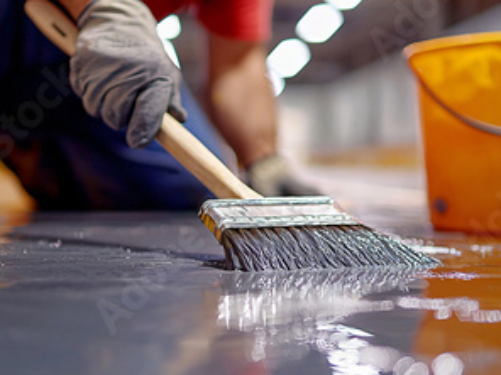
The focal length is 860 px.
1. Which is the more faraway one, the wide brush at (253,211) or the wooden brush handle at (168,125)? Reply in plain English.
It's the wooden brush handle.
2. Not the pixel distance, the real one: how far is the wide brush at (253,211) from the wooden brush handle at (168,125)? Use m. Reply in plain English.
Looks like 0.164 metres.
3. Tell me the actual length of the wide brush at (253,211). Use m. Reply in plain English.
Around 0.378 metres, longest side.
